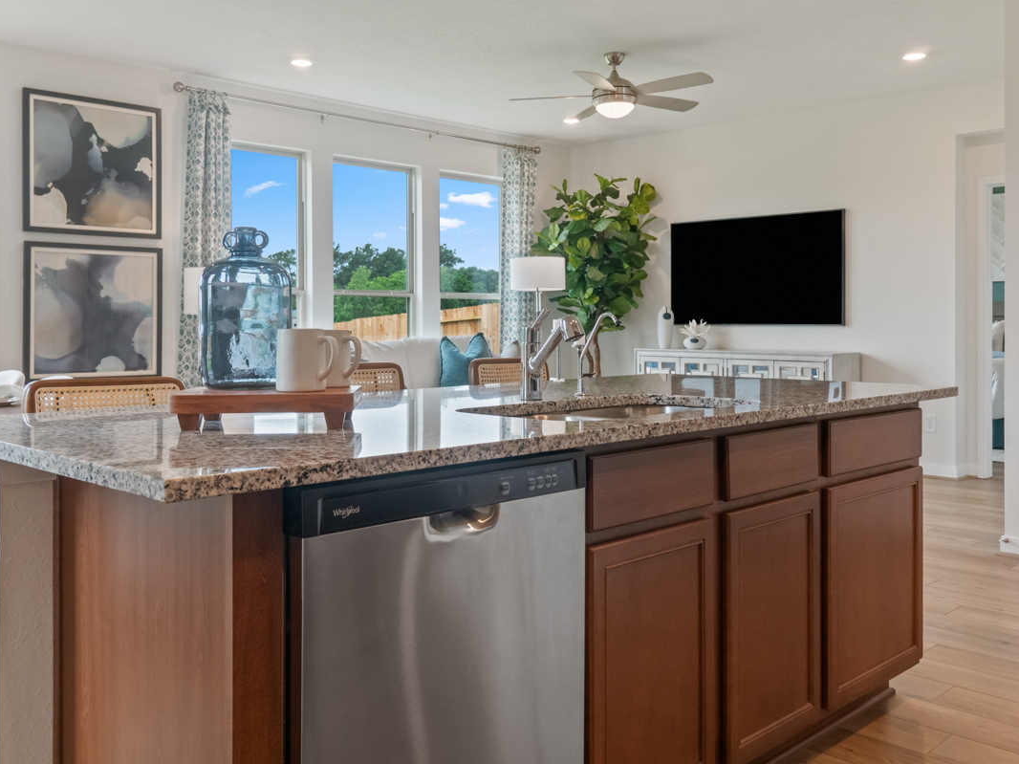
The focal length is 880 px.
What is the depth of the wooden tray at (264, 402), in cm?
143.8
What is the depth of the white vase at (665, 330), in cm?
711.3
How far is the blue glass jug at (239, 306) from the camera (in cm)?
153.4
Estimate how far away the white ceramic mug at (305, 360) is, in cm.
146.0
